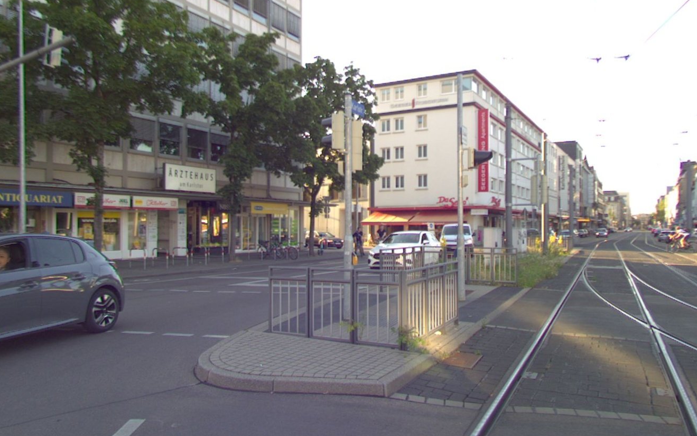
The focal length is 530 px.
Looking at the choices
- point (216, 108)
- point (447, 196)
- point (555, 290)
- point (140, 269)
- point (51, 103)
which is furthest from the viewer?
point (447, 196)

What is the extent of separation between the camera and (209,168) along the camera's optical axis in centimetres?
2959

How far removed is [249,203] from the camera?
97.0ft

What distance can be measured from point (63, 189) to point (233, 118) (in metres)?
7.05

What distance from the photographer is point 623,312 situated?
33.0ft

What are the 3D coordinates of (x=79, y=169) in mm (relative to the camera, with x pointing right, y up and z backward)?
(-9578, 1676, -18640)

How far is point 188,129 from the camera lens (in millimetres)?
28154

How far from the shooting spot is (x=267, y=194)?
34033mm

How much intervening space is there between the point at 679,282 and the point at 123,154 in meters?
22.8

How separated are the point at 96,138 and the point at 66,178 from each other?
504 cm

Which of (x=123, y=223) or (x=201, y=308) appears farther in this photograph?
(x=123, y=223)

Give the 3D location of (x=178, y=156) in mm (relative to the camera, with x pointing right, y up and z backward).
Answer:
(-8991, 3175, -27785)

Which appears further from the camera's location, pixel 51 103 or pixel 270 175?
pixel 270 175

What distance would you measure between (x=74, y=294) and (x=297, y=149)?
63.2 ft

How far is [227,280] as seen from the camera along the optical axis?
18368 mm

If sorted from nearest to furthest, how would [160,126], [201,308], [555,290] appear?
1. [201,308]
2. [555,290]
3. [160,126]

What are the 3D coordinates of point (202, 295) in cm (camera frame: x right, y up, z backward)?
(-371, -191, -1333)

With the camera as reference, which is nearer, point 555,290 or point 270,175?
point 555,290

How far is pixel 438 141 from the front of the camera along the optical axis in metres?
50.5

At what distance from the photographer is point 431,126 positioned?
5090 cm

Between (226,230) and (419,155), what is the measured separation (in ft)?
86.3

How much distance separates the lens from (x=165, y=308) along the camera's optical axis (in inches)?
426

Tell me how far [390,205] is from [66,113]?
37.4m
